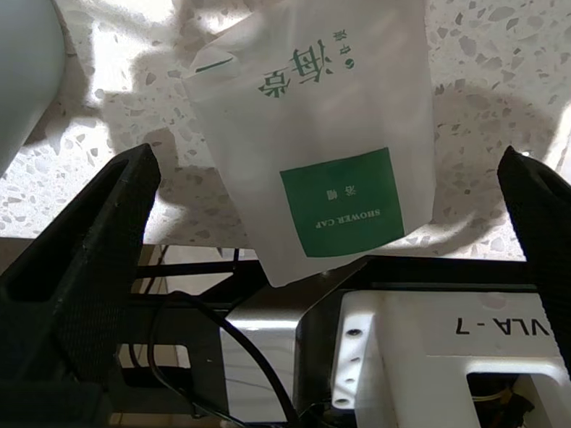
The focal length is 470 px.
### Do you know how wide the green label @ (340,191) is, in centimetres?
2.9

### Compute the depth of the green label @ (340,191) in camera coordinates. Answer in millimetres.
128

